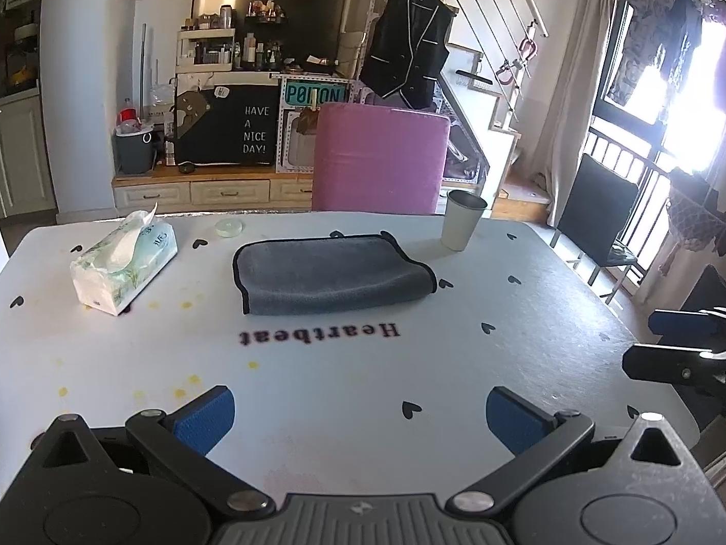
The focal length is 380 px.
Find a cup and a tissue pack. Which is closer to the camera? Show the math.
Cup: pixel (461, 227), depth: about 70.5 cm
Tissue pack: pixel (124, 260), depth: about 46.5 cm
Depths: 46.5 < 70.5
Closer to the camera: tissue pack
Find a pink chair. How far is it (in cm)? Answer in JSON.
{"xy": [379, 163], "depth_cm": 196.6}
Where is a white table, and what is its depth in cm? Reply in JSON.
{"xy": [310, 378], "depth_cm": 44.9}
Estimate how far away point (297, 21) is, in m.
1.893
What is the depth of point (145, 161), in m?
1.887
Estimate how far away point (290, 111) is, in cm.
188.4
